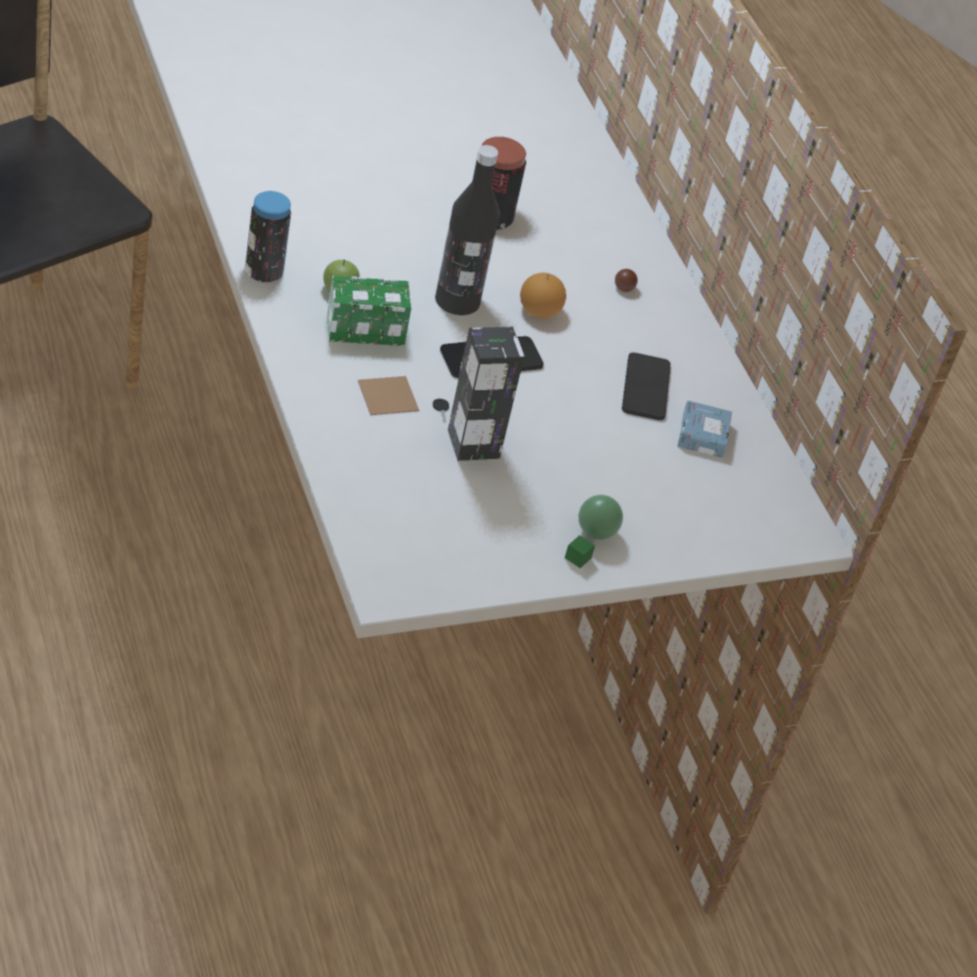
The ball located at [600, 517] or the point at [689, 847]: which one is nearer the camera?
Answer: the ball located at [600, 517]
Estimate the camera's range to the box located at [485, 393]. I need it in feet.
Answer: roughly 10.1 feet
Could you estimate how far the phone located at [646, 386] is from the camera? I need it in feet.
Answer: roughly 11.0 feet
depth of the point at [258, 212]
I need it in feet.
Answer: roughly 10.8 feet
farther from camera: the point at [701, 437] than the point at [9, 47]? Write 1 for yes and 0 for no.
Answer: 0
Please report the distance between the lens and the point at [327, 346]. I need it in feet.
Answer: roughly 10.9 feet
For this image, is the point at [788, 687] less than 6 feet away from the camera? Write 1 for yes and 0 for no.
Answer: 0
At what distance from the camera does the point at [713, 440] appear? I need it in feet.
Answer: roughly 10.7 feet
